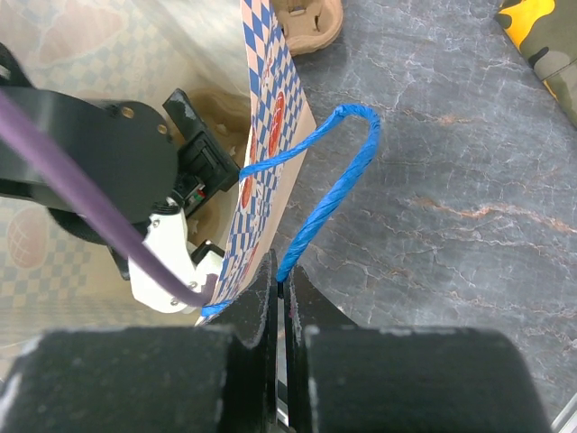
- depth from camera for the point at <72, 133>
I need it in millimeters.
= 131
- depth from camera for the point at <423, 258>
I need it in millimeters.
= 402
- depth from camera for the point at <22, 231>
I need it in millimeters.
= 289
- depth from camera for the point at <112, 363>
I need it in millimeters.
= 32
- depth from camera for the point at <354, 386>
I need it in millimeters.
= 31
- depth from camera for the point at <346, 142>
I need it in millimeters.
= 429
